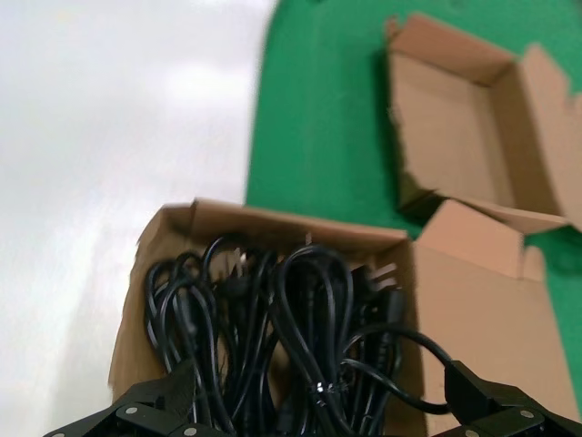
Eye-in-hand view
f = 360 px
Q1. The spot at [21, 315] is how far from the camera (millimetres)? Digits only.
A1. 239

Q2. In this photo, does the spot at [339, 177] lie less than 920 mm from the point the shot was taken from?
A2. yes

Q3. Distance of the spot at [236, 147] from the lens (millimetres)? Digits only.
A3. 344

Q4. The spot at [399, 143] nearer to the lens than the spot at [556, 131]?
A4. yes

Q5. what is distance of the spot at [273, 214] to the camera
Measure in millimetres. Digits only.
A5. 266

